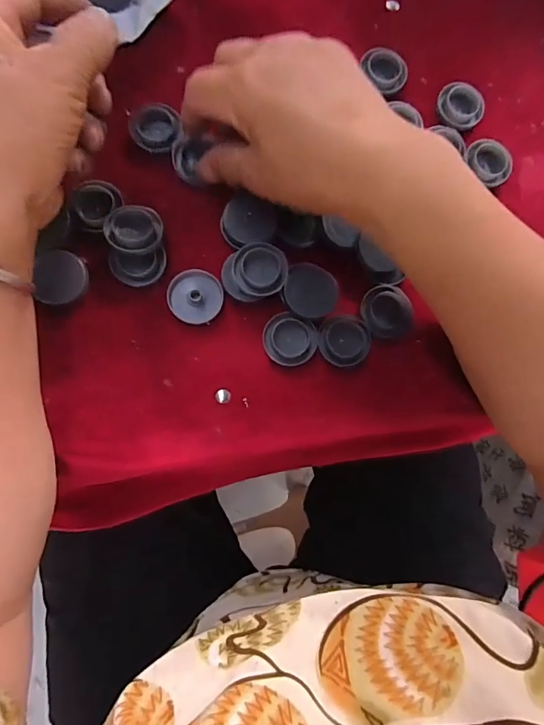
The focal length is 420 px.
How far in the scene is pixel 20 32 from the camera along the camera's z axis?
198 mm

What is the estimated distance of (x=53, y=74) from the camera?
0.181 metres

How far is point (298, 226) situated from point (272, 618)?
9.45 inches

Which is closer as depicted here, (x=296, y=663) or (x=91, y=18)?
(x=91, y=18)

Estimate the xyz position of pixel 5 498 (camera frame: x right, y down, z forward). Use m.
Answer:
(-0.130, 0.067, 0.205)

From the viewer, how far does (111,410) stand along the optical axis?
9.78 inches

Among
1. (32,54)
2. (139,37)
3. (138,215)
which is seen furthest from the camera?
(139,37)

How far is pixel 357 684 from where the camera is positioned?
0.222 metres

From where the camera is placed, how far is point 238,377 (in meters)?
0.261

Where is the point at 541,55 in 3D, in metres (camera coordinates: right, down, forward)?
(0.203, -0.231, 0.318)

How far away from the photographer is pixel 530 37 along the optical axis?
32.2 cm

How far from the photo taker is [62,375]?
24.5cm

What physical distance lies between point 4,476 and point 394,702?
0.724 feet

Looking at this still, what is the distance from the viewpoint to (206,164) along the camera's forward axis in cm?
25.7

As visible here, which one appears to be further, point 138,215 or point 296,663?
point 138,215

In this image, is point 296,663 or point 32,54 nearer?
point 32,54

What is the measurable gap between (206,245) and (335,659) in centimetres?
25.5

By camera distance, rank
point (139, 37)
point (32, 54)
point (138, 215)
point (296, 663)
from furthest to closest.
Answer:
point (139, 37) > point (138, 215) > point (296, 663) > point (32, 54)

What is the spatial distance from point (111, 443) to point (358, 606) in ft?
0.569

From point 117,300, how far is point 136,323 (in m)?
0.018

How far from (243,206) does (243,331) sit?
7.9 centimetres

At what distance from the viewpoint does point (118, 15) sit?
11.01 inches

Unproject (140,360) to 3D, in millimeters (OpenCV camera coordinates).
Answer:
(-81, -1, 257)
